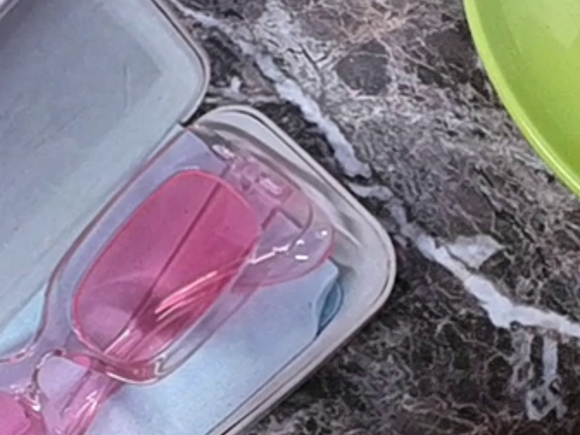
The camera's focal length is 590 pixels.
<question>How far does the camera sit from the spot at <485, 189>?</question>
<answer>15.2cm</answer>
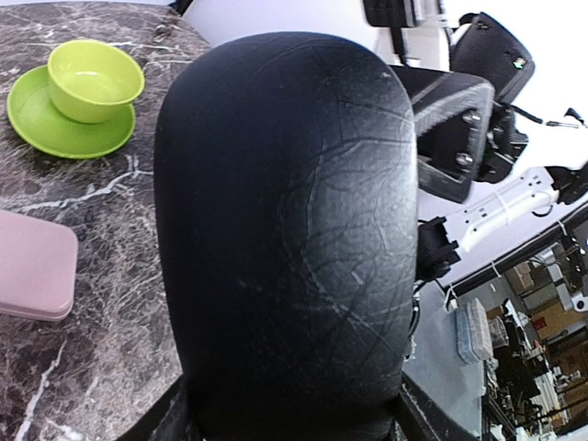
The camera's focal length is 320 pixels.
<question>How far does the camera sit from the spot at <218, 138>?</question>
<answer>5.9cm</answer>
